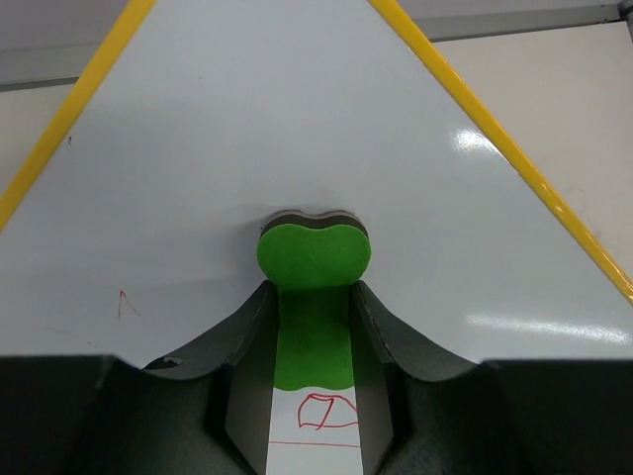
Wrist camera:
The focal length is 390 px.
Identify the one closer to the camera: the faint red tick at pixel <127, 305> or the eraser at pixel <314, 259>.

The eraser

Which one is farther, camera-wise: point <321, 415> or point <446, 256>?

Point <321, 415>

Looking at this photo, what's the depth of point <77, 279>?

150 mm

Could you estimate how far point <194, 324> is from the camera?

159 mm

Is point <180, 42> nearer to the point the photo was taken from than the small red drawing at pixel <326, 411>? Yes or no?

Yes

